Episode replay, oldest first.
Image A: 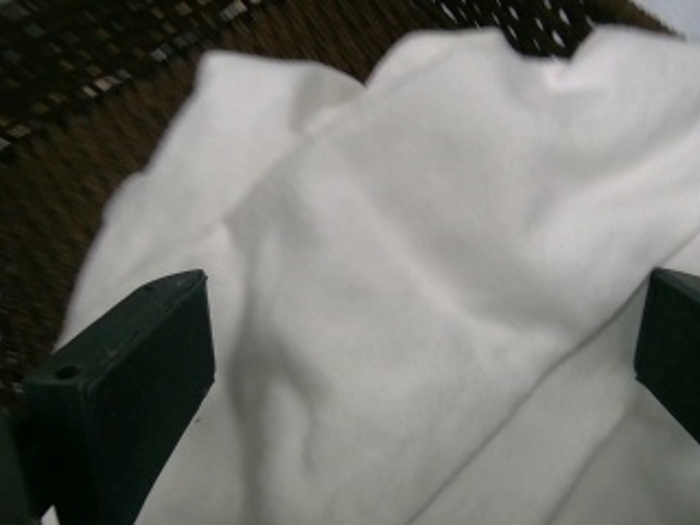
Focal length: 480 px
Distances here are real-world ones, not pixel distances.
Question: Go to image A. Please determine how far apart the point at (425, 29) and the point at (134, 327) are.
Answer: 22.9 cm

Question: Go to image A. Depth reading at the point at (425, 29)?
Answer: 24.7 cm

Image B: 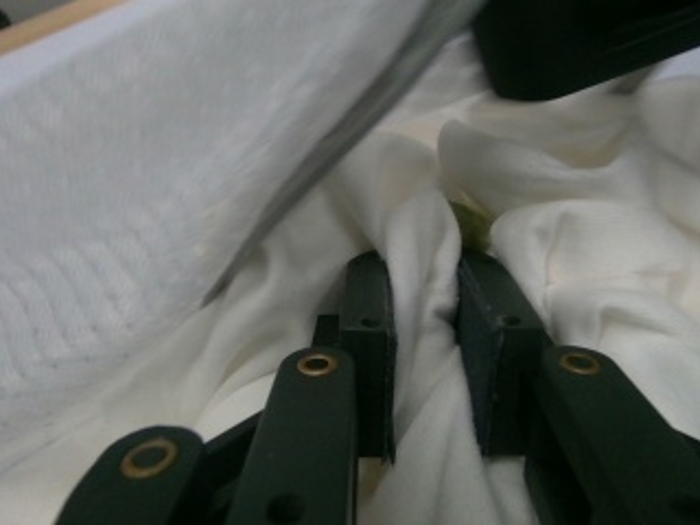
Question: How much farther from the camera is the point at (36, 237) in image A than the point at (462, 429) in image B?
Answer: 15.7 cm

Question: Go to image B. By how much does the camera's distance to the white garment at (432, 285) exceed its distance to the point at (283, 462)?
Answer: 3.8 cm

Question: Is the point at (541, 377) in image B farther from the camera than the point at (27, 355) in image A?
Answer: Nope

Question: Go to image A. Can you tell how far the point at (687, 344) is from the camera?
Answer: 7.9 cm

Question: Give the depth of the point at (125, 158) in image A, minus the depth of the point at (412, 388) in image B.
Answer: 16.3 cm

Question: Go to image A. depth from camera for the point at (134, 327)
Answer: 7.4 cm

